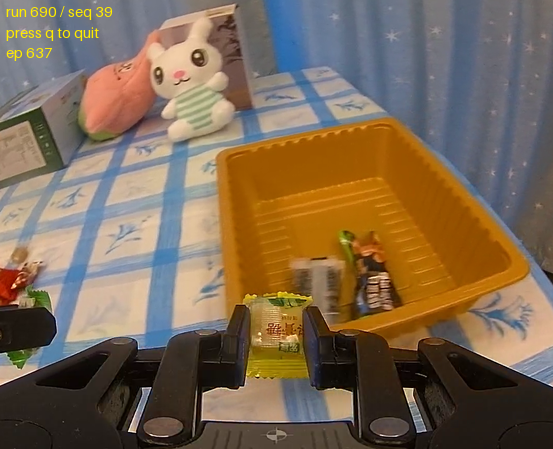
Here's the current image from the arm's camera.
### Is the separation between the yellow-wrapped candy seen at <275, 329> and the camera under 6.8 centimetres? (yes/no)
No.

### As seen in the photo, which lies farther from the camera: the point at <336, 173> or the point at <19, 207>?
The point at <19, 207>.

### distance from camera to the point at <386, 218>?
40 centimetres.

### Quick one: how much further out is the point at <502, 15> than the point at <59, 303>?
33 centimetres.

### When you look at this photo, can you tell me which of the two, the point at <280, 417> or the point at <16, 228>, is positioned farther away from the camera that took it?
The point at <16, 228>.

